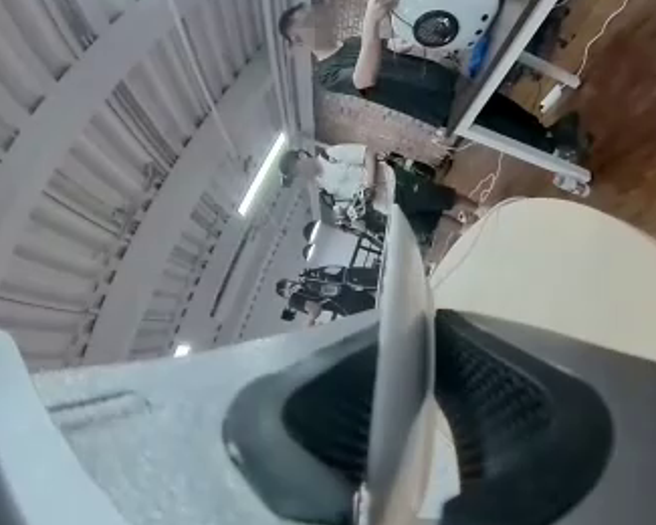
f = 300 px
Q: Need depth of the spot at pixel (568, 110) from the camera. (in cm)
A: It's roughly 123.6 centimeters from the lens.
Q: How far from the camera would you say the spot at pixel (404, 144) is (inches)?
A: Looks like 173.7 inches.
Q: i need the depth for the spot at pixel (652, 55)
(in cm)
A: The spot at pixel (652, 55) sits about 58.0 centimeters away.
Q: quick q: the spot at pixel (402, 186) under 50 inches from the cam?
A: no
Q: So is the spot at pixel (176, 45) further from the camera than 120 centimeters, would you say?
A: yes
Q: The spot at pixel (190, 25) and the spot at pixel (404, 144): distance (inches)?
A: That's roughly 132.0 inches.
